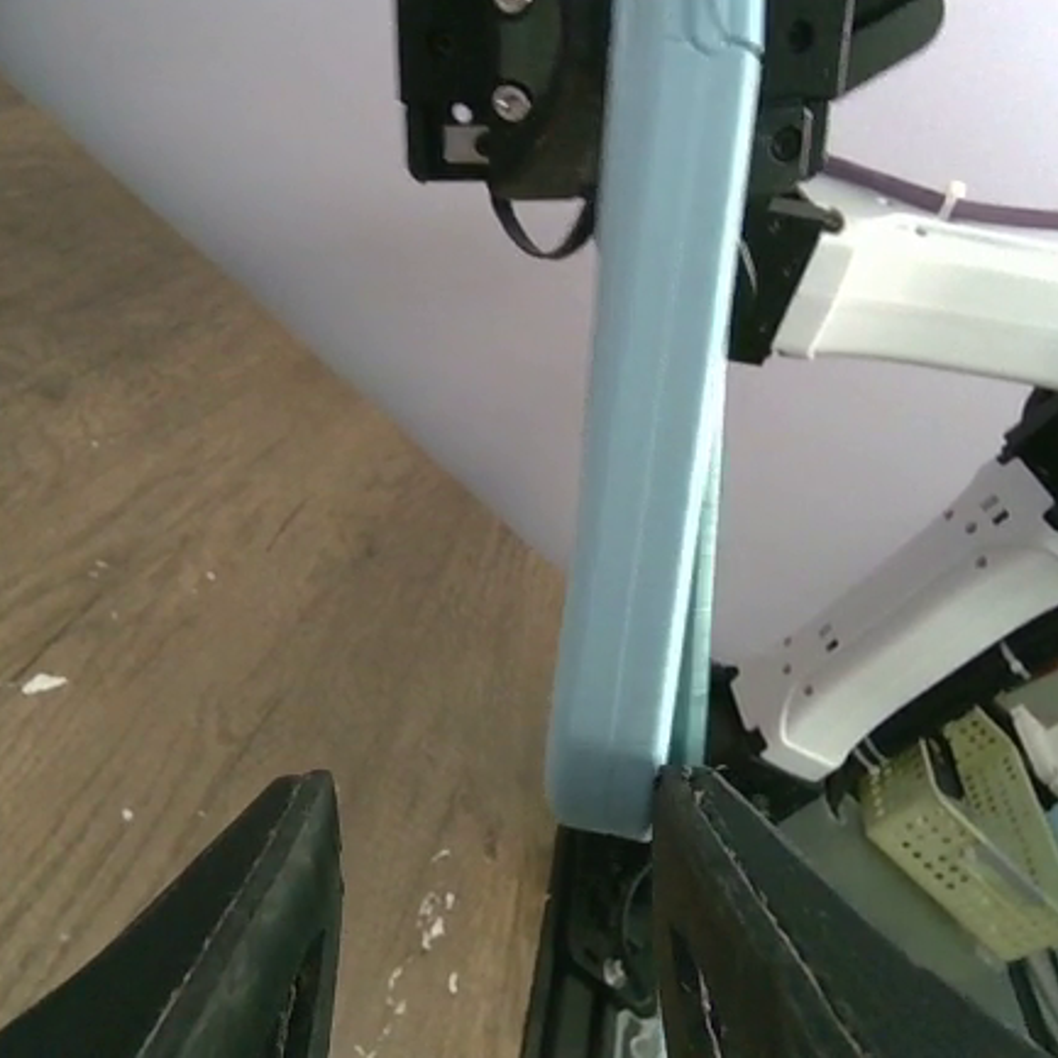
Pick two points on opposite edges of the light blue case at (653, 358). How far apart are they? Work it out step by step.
Actual size ≈ 1.3 cm
Endpoints: (594, 355), (725, 363)
Size in pixels = √((725 - 594)² + (363 - 355)²) = 131 px
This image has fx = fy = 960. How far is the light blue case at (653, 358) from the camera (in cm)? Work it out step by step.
Depth = focal length · actual size / size in pixels = 960 · 1.3 / 131 = 9.5 cm
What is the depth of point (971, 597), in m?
0.448
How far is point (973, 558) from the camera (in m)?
0.451
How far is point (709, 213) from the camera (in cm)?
9.5
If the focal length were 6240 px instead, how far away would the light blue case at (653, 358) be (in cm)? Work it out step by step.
Depth = focal length · actual size / size in pixels = 6240 · 1.3 / 131 = 61.9 cm
